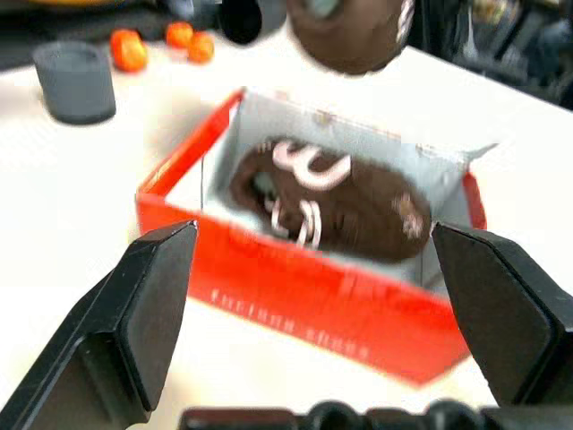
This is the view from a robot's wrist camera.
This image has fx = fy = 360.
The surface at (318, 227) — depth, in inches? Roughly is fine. 10 inches
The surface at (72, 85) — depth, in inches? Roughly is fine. 12 inches
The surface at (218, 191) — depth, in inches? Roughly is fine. 12 inches
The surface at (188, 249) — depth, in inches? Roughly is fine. 4 inches
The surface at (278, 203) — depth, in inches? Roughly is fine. 10 inches
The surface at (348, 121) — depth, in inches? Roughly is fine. 11 inches
